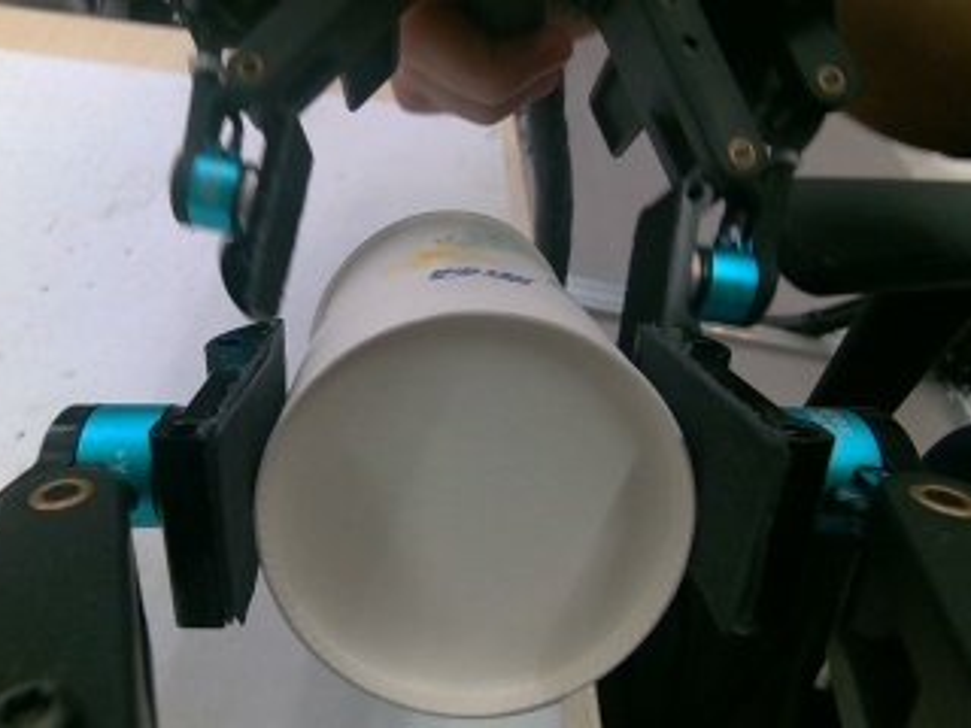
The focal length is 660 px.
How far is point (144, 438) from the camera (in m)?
0.08
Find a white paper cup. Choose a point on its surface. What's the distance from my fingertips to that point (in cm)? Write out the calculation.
Where the fingertips would meet: pixel (456, 406), depth ~ 11.4 cm
White paper cup: pixel (477, 505), depth ~ 7.9 cm
Ahead = object depth - fingertip depth = 7.9 - 11.4 = -3.5 cm
Right of the fingertips ~ 0.0 cm
Down from the fingertips ~ 1.0 cm
Total distance = sqrt(ahead**2 + right**2 + down**2) = sqrt((-3.5)**2 + 0.0**2 + 1.0**2) = 3.6 cm
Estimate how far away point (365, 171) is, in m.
0.40
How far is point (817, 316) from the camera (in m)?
1.20
